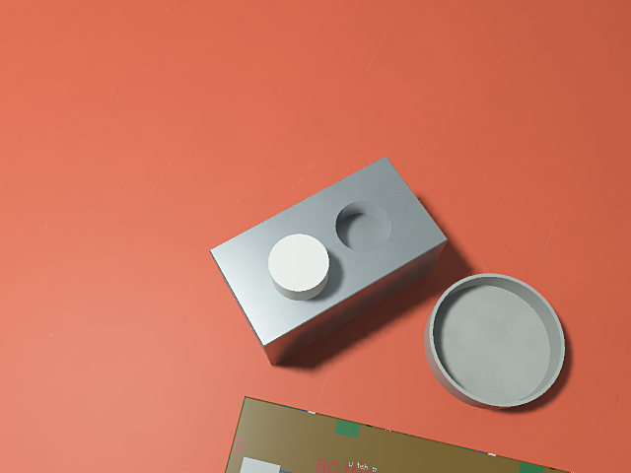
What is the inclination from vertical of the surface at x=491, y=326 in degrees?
90
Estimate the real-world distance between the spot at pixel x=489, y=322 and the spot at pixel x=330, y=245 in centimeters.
11
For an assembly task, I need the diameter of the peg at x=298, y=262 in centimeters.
3
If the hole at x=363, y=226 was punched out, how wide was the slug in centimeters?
3
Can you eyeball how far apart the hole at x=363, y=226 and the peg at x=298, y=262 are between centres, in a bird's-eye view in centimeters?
4
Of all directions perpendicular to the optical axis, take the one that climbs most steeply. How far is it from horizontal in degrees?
22
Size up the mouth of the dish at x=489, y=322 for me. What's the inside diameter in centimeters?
7
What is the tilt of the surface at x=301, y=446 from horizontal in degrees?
0
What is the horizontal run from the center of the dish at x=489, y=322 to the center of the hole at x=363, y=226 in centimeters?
9
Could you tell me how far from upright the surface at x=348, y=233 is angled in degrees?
90
